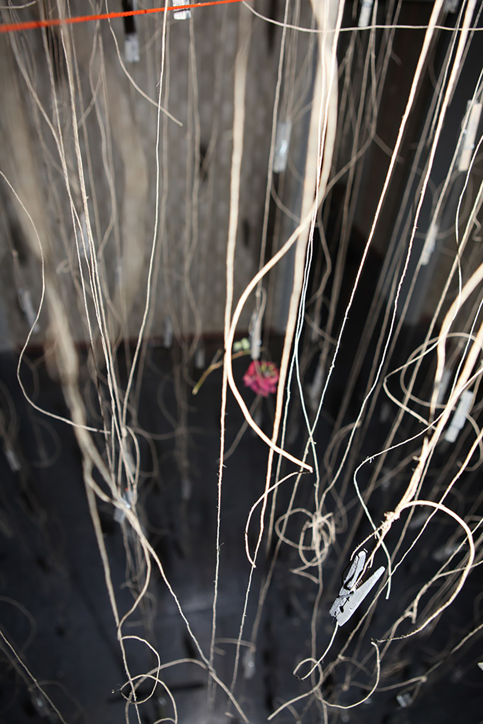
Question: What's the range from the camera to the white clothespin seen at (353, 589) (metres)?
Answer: Roughly 0.521m

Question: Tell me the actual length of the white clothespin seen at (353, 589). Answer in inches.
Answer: Roughly 2.6in

